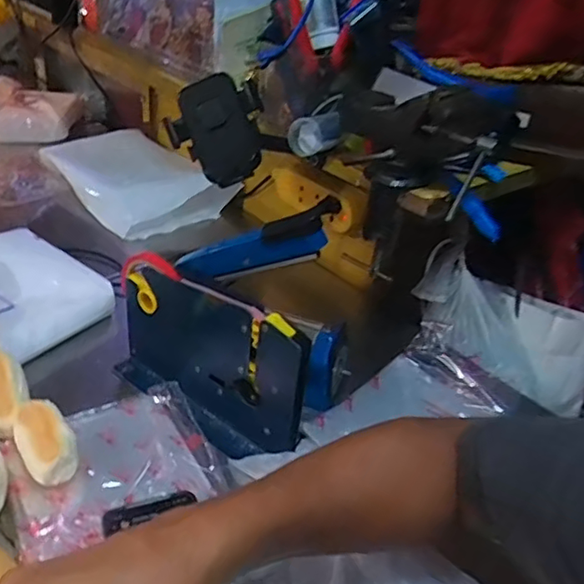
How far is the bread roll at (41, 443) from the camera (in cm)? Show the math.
Opposite edges: (26, 401), (64, 482)
True span ≈ 8.0 cm
Span in pixels = √((64 - 26)² + (482 - 401)²) = 89 px
Focal length ≈ 580 px
Distance = focal length · true span / span in pixels = 580 · 8.0 / 89 = 52.1 cm
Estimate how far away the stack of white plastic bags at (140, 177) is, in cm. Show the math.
Opposite edges: (39, 151), (242, 186)
True span ≈ 35.3 cm
Span in pixels = √((242 - 39)² + (186 - 151)²) = 206 px
Distance = focal length · true span / span in pixels = 580 · 35.3 / 206 = 99.4 cm
